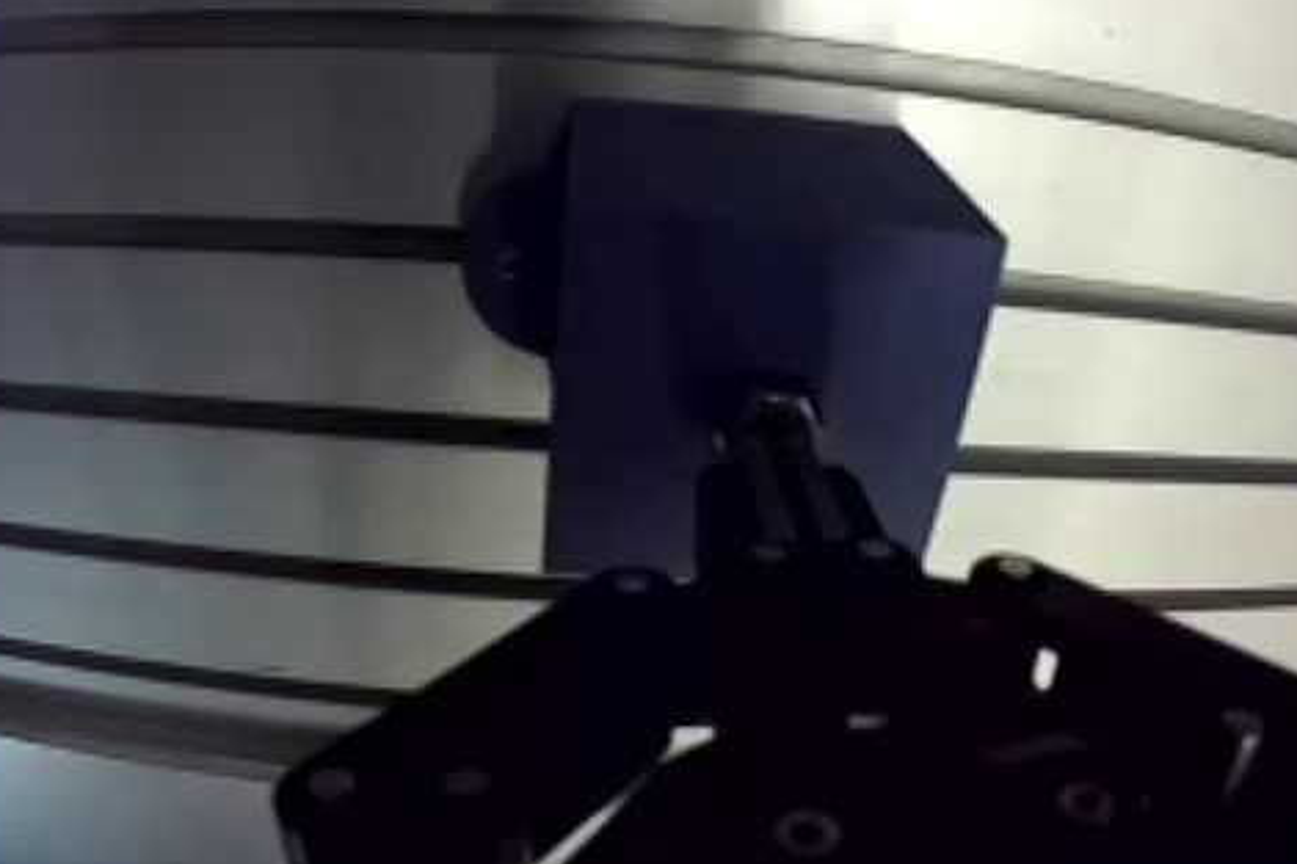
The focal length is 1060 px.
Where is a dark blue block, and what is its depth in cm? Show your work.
Pixel: (782, 255)
Opposite edges: (556, 336), (981, 343)
Apparent size = √((981 - 556)² + (343 - 336)²) = 425 px
True size ≈ 7.4 cm
Distance from the camera = focal length · true size / apparent size = 1060 · 7.4 / 425 = 18.5 cm
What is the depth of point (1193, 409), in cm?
26.1
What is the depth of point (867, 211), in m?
0.17
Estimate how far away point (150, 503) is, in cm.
28.1
